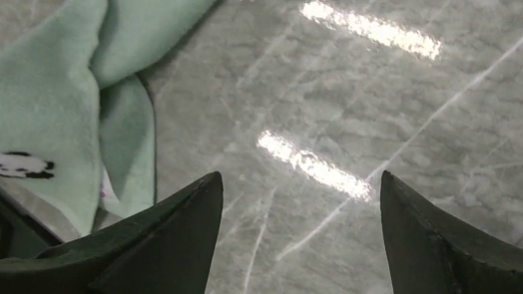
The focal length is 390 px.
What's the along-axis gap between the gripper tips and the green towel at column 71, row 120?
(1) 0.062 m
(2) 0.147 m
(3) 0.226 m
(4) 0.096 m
4

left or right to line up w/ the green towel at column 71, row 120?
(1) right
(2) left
2

